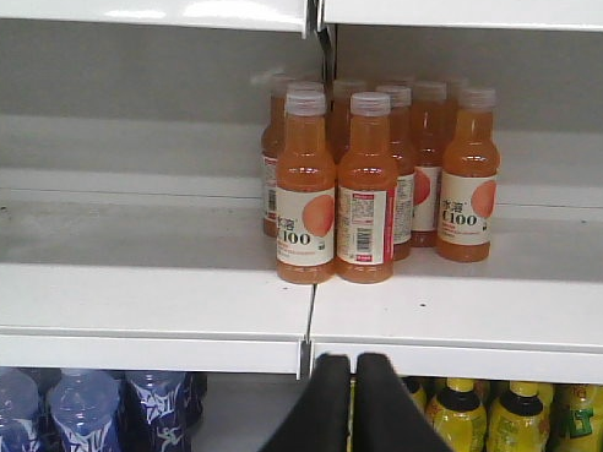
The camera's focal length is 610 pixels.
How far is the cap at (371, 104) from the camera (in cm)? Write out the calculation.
Real size ≈ 3.7 cm
Edges: (351, 104), (389, 104)
Size in pixels = 389 - 351 = 38 px
Depth = focal length · real size / size in pixels = 610 · 3.7 / 38 = 59.4 cm
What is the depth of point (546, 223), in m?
0.838
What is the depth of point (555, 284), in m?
0.661
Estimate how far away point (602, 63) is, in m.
0.776
